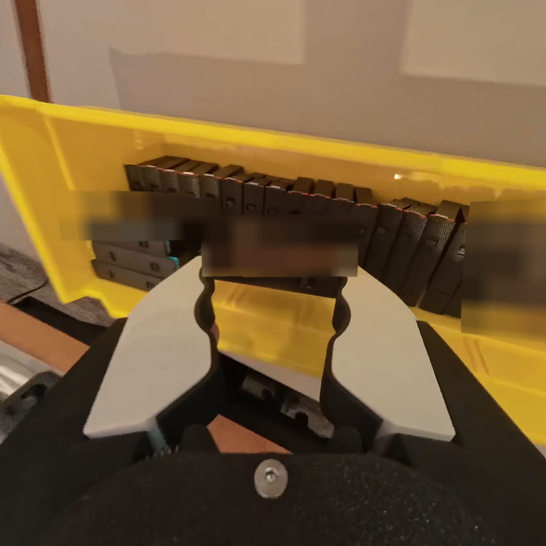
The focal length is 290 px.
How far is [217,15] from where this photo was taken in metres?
0.164

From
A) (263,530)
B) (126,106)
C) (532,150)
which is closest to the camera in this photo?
(263,530)

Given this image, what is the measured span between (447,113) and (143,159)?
0.186 meters

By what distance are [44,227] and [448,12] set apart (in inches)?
8.76

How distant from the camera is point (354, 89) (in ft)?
0.532

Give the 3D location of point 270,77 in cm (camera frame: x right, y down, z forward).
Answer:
(-0.1, -11.4, 17.1)

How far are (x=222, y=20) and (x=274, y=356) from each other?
0.186 meters

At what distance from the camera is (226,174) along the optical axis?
0.180 metres

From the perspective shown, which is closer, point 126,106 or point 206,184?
point 206,184

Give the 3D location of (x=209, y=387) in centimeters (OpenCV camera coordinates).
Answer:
(-1.6, 2.8, 7.0)

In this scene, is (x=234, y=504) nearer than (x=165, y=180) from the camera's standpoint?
Yes

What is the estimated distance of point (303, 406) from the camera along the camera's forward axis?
1.154 feet

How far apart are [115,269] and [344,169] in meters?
0.153

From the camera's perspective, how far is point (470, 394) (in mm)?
67

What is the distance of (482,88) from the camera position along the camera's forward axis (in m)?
0.146

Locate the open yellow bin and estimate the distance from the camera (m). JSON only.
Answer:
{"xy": [267, 331], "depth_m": 0.157}

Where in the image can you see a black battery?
(289,282)

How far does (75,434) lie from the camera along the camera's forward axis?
58 mm

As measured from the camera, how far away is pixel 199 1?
163 mm
